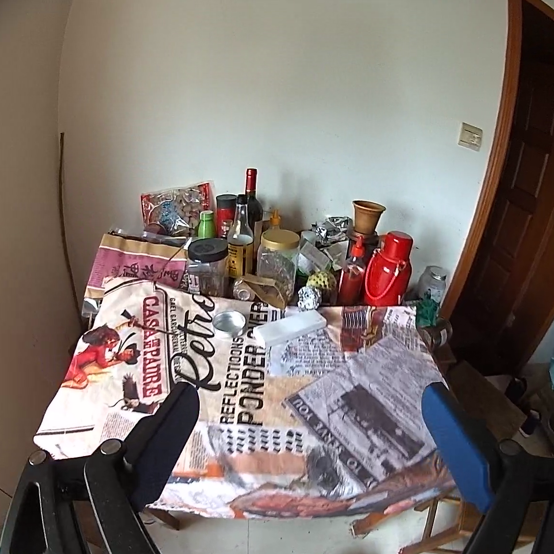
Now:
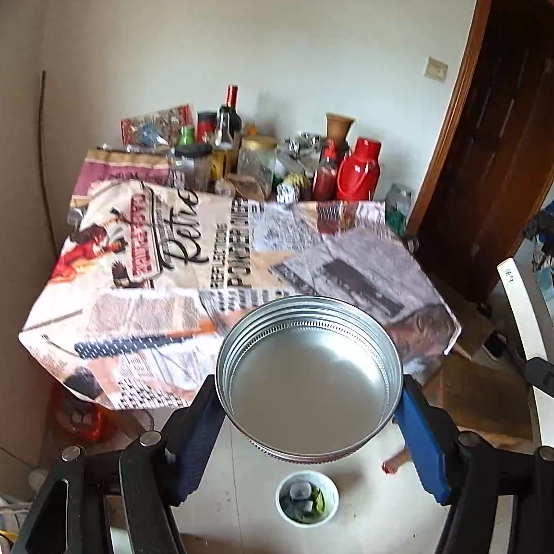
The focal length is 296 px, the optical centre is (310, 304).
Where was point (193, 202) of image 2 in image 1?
[209, 307]
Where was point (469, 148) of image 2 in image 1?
[505, 210]
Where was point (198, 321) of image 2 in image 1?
[206, 462]
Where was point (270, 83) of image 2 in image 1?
[294, 160]
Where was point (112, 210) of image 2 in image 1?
[124, 312]
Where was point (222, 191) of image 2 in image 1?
[241, 294]
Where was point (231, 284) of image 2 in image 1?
[241, 421]
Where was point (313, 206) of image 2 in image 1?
[338, 311]
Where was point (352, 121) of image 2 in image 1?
[381, 210]
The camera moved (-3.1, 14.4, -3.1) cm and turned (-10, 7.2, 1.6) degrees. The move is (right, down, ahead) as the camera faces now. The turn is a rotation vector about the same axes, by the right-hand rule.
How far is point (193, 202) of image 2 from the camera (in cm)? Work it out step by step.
Same point in image 1: (209, 307)
Lens distortion: too large to triangulate
Depth ≈ 62.3 cm
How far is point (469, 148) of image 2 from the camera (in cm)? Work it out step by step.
Same point in image 1: (505, 210)
Lens distortion: too large to triangulate
Depth ≈ 156.9 cm
